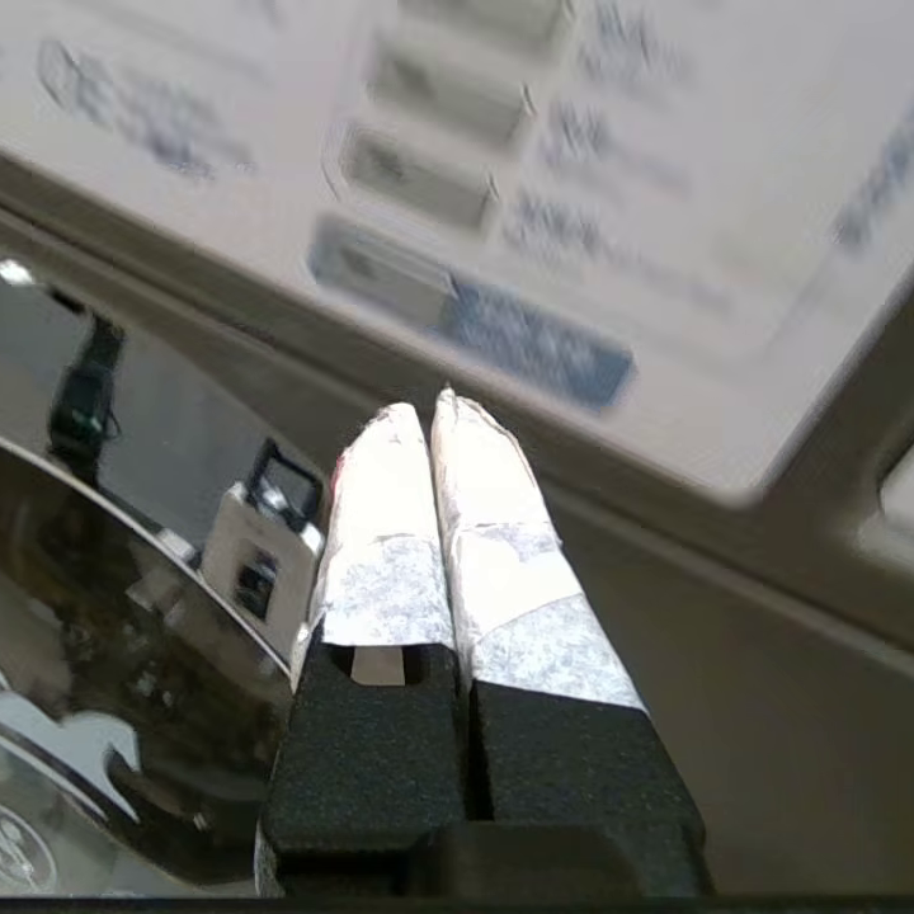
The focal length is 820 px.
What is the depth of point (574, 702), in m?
0.080
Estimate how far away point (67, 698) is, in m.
0.311
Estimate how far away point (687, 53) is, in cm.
12.8
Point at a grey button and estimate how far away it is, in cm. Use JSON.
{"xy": [450, 194], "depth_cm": 15.3}
